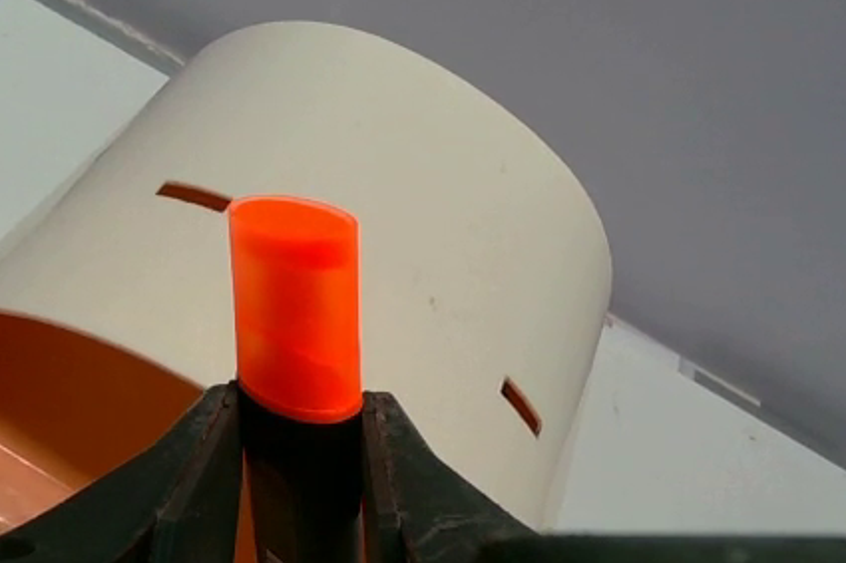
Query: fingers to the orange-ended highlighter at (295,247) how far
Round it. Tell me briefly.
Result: The distance separating the orange-ended highlighter at (295,247) from the fingertips is 4 cm.
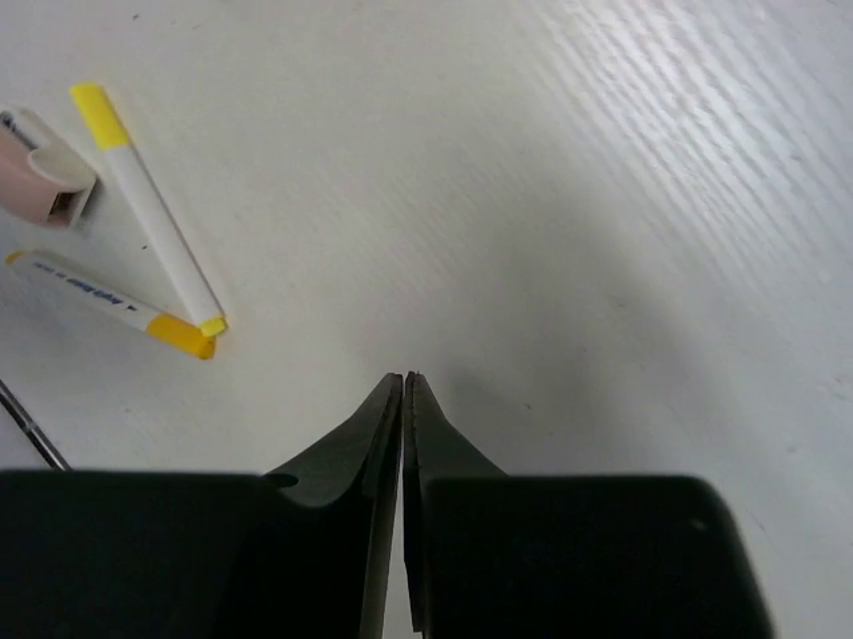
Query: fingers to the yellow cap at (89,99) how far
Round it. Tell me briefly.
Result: The distance separating the yellow cap at (89,99) from the fingertips is 20 cm.
